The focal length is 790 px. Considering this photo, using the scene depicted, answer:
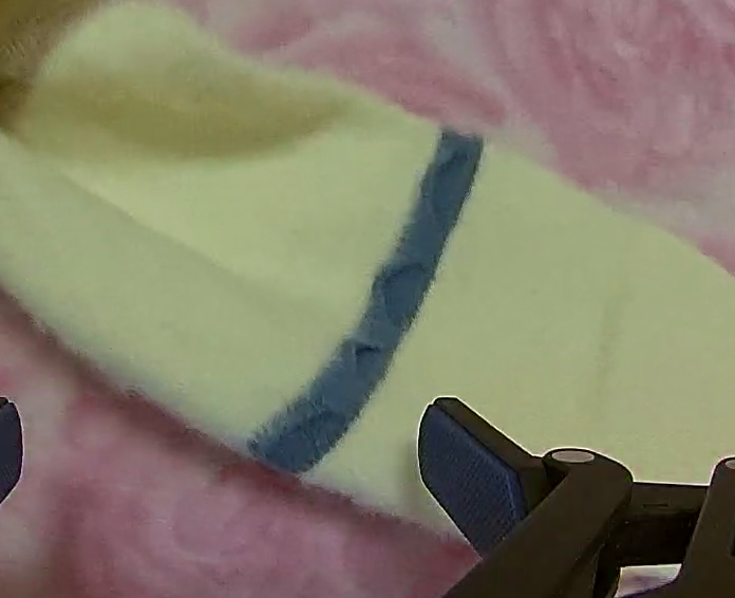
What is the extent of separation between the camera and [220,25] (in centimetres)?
22.7

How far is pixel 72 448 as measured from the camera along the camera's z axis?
202 mm

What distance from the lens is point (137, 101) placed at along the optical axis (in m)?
0.184

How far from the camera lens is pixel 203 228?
0.190 metres

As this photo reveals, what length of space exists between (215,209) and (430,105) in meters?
0.078

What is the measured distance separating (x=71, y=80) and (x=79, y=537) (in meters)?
0.123

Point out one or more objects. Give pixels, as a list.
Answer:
- garment (178, 248)

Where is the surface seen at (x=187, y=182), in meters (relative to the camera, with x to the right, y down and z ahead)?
(-0.045, -0.029, 0.193)

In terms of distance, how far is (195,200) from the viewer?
192 millimetres

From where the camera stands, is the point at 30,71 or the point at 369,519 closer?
the point at 30,71

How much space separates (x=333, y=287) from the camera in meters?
0.191

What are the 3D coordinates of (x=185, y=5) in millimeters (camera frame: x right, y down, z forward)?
(-55, -91, 227)

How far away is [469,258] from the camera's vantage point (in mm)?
203

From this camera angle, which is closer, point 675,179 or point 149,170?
point 149,170

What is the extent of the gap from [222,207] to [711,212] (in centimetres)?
16.1

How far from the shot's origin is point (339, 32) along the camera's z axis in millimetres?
231

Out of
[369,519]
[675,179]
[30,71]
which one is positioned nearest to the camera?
[30,71]

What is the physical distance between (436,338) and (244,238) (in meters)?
0.053
